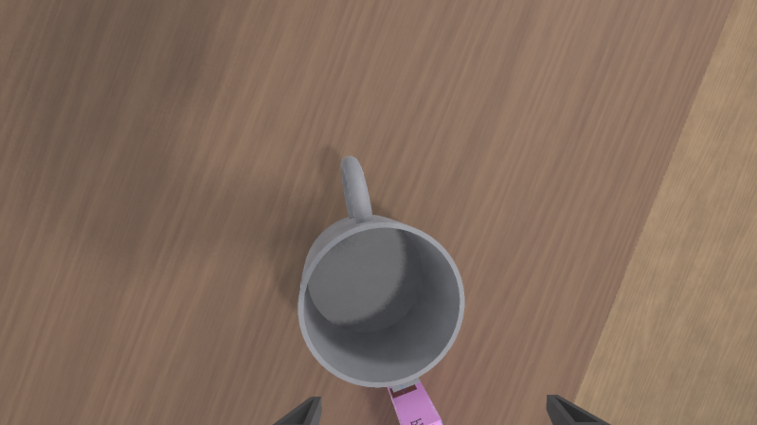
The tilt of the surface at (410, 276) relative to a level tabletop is 0 degrees.
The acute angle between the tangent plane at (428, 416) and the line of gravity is 0 degrees.
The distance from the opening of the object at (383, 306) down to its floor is 8.3 centimetres.
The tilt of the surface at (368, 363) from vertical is 1 degree.
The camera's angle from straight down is 9 degrees.
